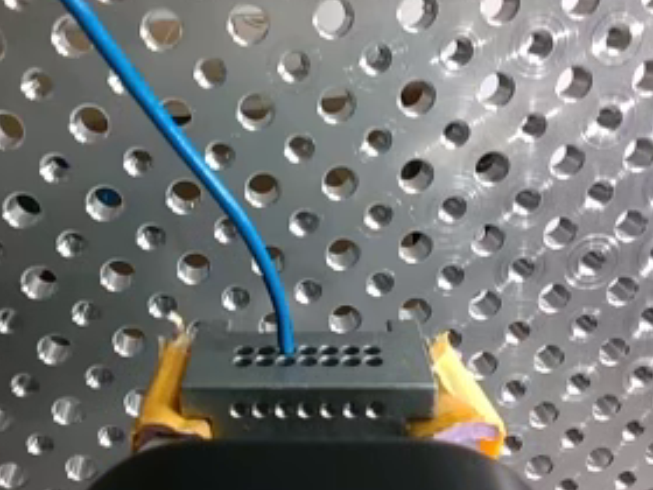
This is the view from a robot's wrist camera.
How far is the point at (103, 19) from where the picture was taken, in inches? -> 6.3 inches
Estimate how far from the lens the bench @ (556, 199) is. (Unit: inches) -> 7.6 inches
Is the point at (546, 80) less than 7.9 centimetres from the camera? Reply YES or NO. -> NO
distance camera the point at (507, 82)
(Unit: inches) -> 7.1 inches
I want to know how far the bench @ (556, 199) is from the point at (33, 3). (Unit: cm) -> 13.9 centimetres
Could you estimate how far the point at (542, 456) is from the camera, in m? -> 0.228 metres
